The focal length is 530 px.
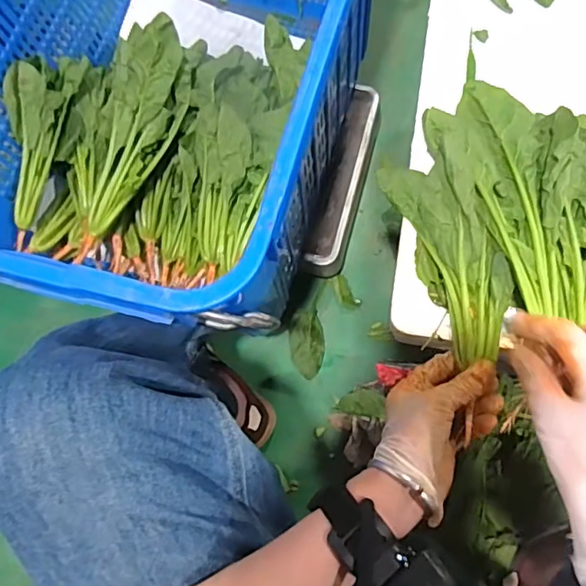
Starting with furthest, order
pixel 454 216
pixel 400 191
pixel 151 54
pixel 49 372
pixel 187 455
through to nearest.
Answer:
pixel 151 54
pixel 400 191
pixel 454 216
pixel 187 455
pixel 49 372

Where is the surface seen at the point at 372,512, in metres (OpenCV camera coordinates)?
(0.054, 0.143, 0.339)

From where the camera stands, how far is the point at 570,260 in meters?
0.41

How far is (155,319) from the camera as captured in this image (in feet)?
1.54

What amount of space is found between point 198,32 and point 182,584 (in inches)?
30.42

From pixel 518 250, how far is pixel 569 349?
14.0cm

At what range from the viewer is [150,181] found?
72.1 centimetres

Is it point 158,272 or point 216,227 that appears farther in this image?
point 158,272

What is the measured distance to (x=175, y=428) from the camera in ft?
1.22

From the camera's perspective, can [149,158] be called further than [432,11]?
Yes

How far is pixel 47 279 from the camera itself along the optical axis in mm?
480

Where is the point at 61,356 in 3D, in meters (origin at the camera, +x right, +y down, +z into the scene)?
(-0.140, 0.041, 0.361)

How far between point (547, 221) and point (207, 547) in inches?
14.25

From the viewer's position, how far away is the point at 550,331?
1.039ft

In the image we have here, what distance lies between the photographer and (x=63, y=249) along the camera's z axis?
77.6 cm

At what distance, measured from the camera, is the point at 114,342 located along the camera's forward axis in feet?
1.56

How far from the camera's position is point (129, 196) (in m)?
0.69

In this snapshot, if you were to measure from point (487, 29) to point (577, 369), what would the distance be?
1.328ft

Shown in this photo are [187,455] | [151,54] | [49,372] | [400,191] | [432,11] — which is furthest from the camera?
[151,54]

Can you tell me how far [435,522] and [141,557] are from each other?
0.19m

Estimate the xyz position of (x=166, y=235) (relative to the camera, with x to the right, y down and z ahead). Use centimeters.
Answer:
(-15.8, -7.5, 73.9)

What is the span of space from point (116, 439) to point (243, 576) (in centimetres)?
11.6

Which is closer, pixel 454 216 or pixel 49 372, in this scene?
pixel 49 372
